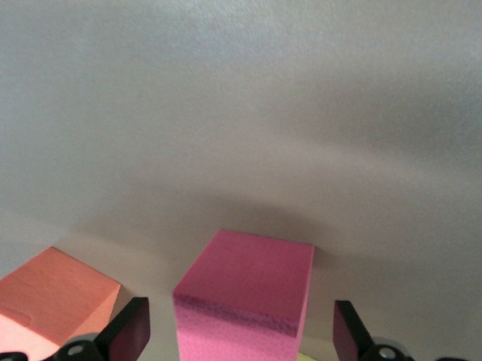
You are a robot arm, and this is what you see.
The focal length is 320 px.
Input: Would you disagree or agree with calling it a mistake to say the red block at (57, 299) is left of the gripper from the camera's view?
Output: disagree
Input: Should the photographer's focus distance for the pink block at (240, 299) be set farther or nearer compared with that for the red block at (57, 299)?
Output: nearer
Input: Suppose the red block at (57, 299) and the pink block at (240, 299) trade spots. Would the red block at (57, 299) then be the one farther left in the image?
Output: no
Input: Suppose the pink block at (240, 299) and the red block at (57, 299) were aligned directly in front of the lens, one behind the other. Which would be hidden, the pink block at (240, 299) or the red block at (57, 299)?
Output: the red block
